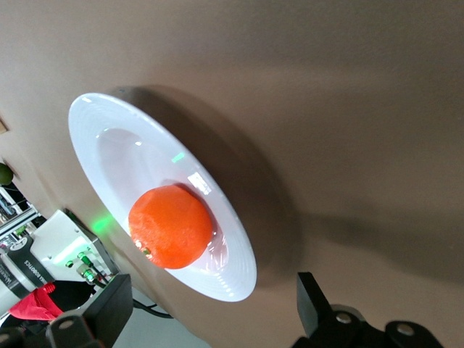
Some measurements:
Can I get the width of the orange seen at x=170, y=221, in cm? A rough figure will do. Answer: approximately 7 cm
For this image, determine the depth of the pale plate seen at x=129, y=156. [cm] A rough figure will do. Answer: approximately 26 cm
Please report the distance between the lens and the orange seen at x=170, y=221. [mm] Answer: approximately 219 mm
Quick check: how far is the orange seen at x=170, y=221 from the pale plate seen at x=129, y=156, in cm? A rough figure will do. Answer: approximately 8 cm
